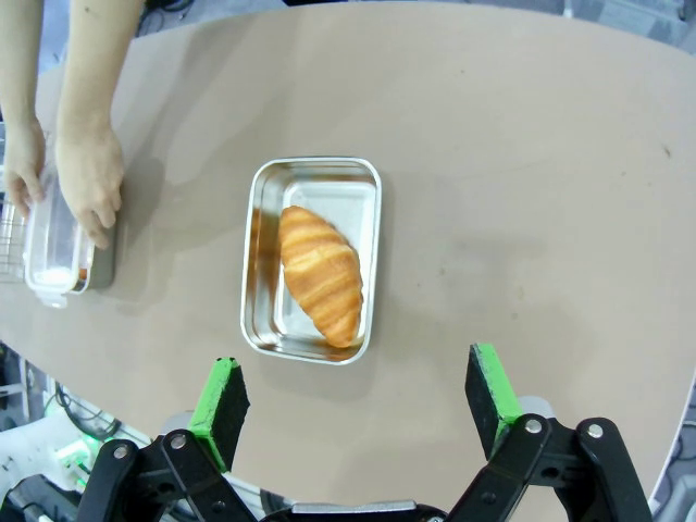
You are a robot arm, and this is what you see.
- From this photo, how wide is the croissant?
- 6.8 cm
- How long is the croissant in reality?
- 12.7 cm
- Distance of the croissant from the lens?
- 34.9 cm
